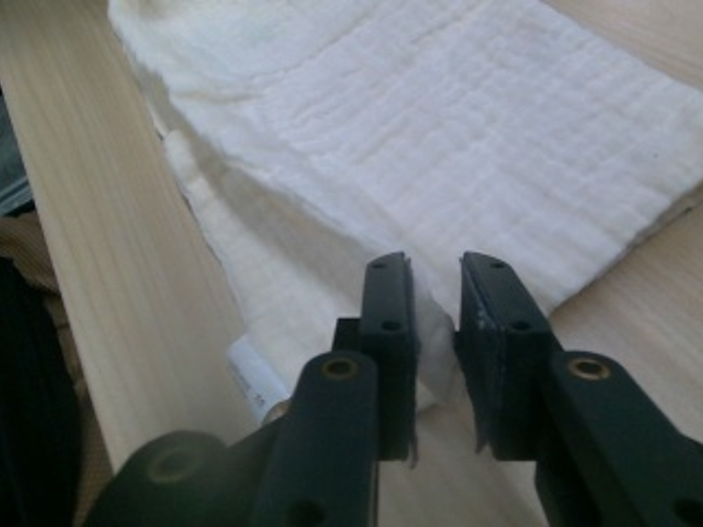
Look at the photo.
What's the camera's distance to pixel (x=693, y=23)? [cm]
That's 16.1 centimetres.
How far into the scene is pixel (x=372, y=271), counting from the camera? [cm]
Estimated at 9.5 centimetres.
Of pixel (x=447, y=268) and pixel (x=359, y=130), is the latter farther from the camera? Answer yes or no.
Yes
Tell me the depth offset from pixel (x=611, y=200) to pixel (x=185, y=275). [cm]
Looks like 4.6 centimetres.
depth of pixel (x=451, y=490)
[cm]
Estimated at 11.0 centimetres.
